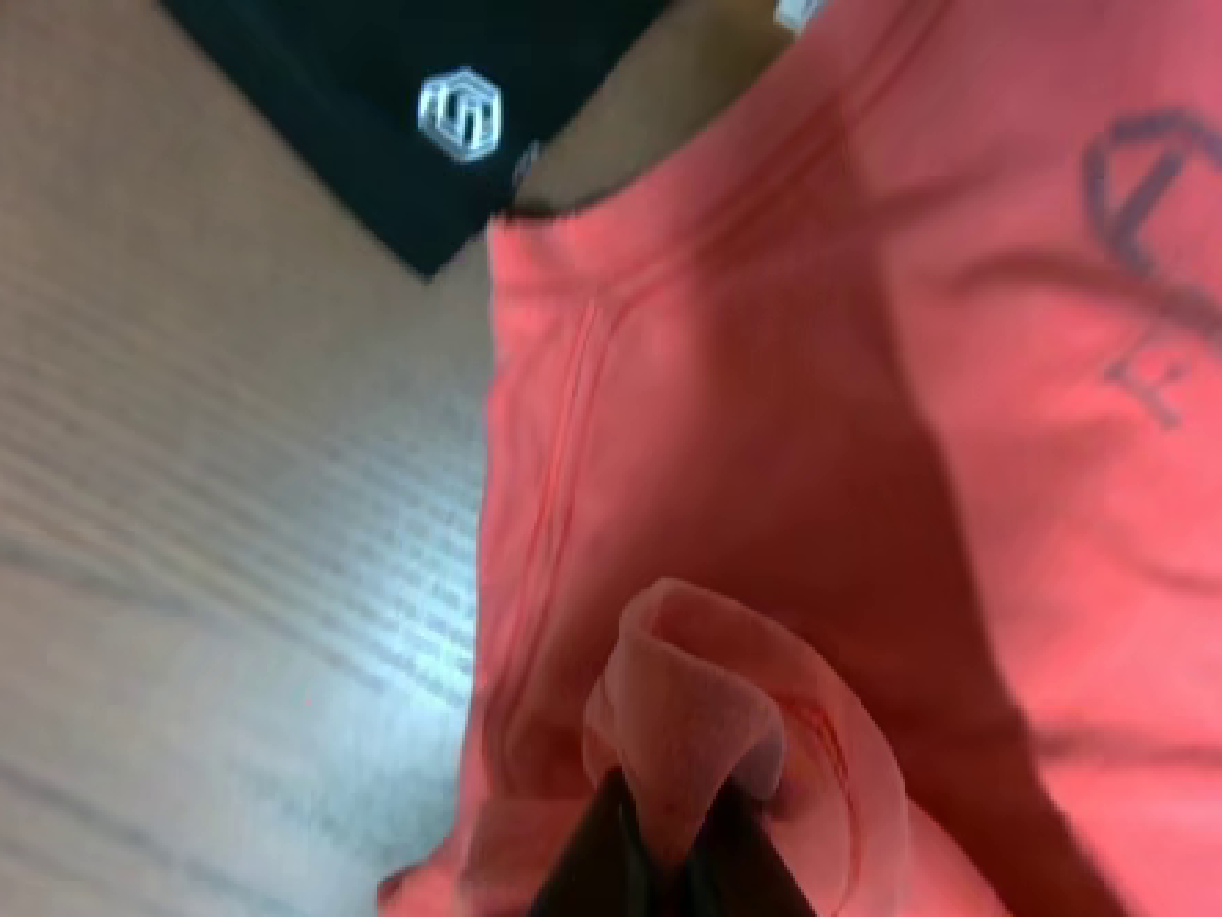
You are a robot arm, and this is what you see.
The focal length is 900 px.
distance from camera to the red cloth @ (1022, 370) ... 8 in
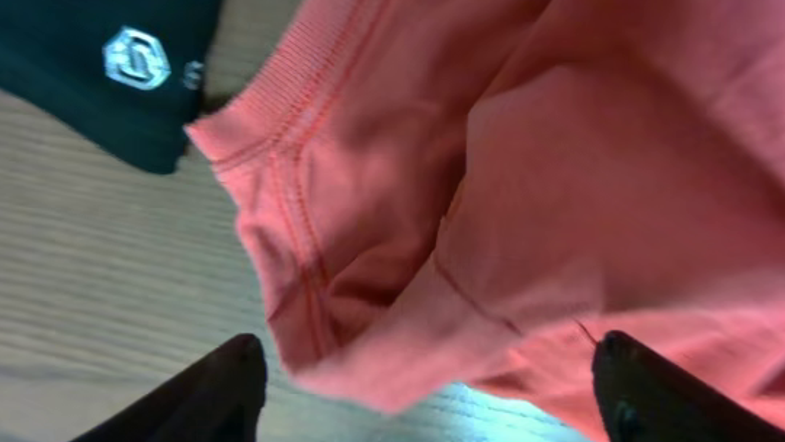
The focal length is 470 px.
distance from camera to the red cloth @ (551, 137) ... 5 in
